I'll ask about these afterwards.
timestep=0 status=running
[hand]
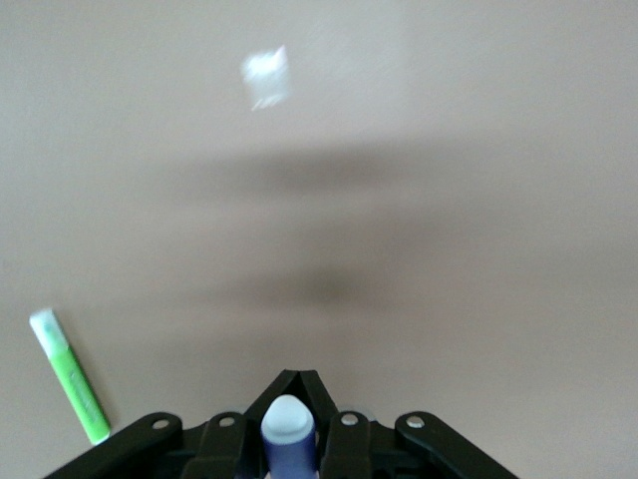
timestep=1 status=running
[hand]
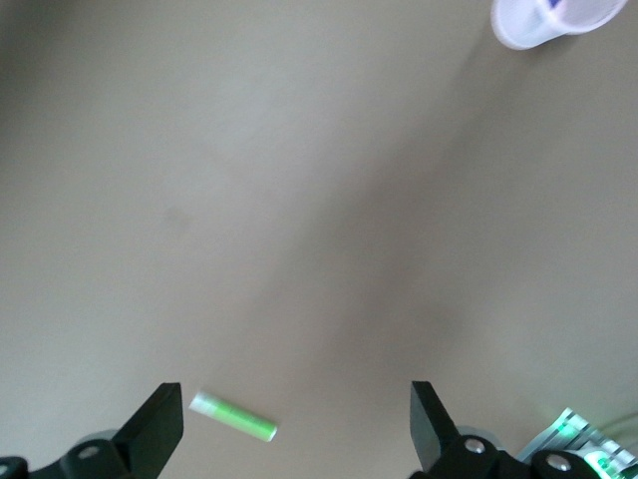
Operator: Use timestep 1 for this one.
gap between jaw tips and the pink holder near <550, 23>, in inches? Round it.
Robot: around 17 inches
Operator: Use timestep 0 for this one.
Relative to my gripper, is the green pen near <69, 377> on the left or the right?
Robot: left
